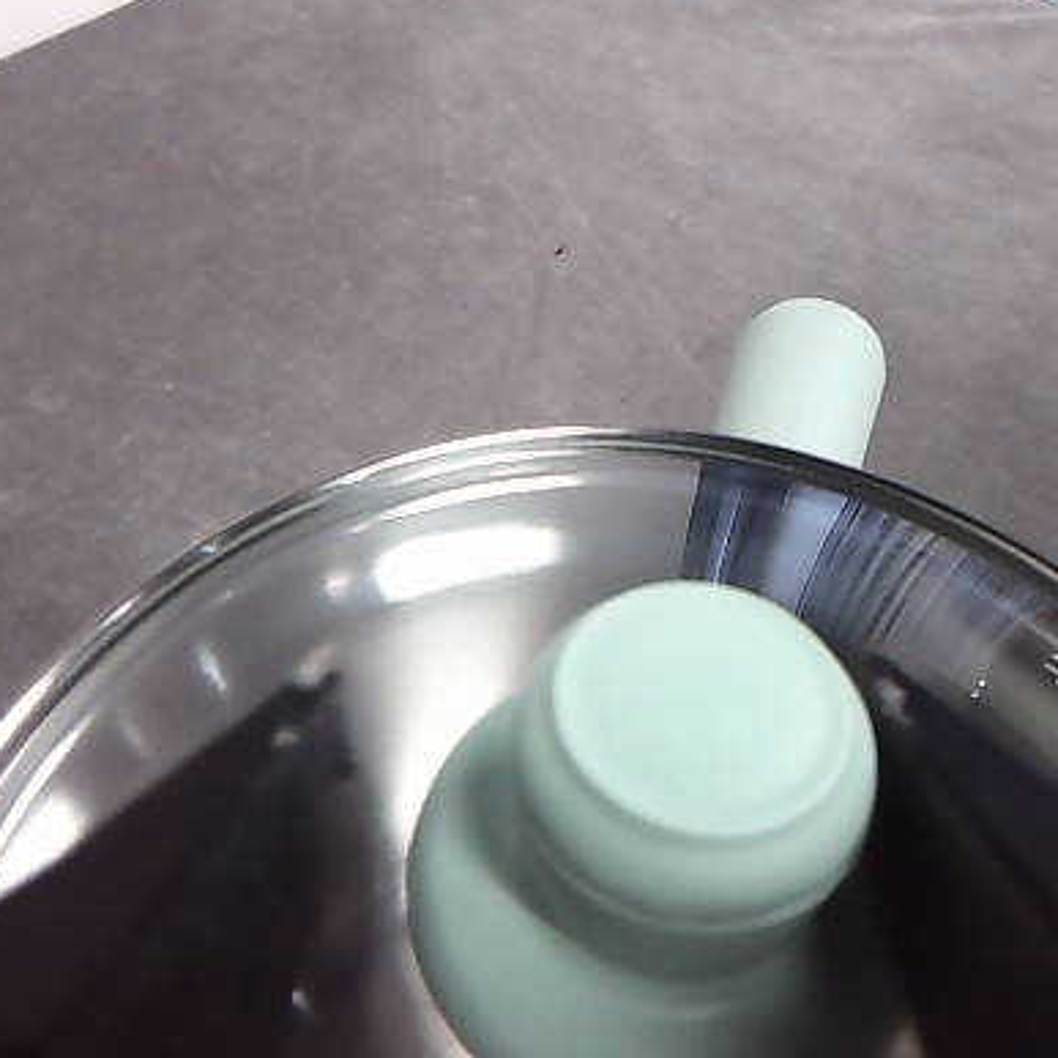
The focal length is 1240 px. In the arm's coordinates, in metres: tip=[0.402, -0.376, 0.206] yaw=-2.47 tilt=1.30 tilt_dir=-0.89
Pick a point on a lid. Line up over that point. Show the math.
Lid: at (416, 578)
Going straight down, the gripper lands at: (607, 701)
Gap right in the picture ≈ -0.025 m
Gap up in the picture ≈ 0.033 m
Picture right, in the arm's axes = (cos(yaw), sin(yaw)) = (cos(-2.47), sin(-2.47)) = (-0.783, -0.622)
Picture up, in the arm's axes = (-sin(yaw), cos(yaw)) = (0.622, -0.783)
Move = gap right * picture right + gap up * picture up = -0.025 * (-0.783, -0.622) + 0.033 * (0.622, -0.783) = (0.040, -0.010) m
Goal = tip + move = (0.402, -0.376) + (0.040, -0.010) = (0.442, -0.386) m
Distance to move = sqrt(0.040^2 + (-0.010)^2) = 0.041 m
Lined up to begin with (within 0.02 m)? 0.041 >= 0.02, so no
